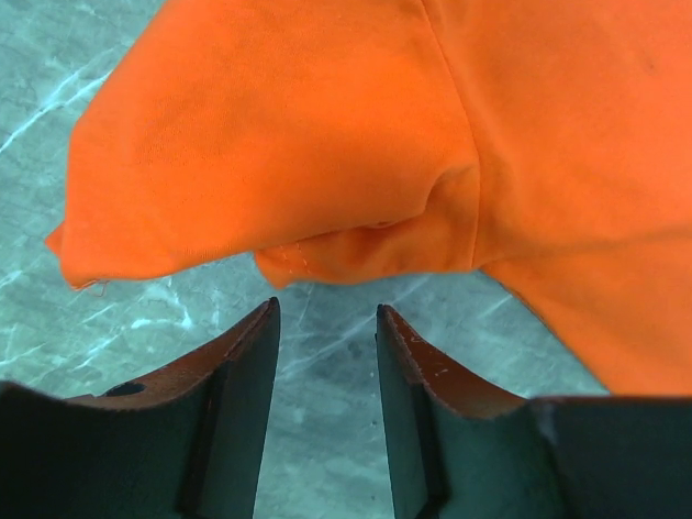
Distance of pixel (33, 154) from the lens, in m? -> I'd say 0.151m.
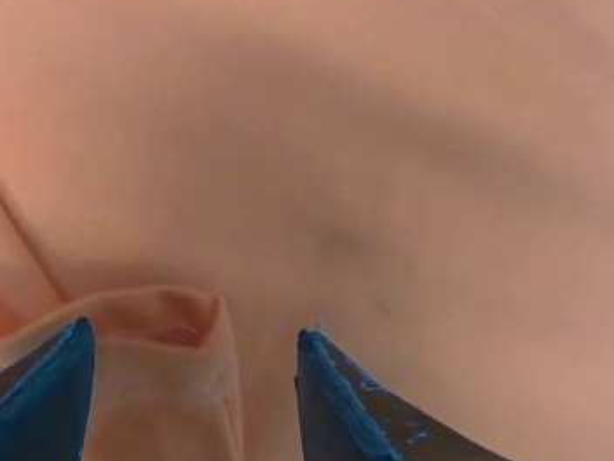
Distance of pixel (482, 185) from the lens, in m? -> I'd say 0.187m.
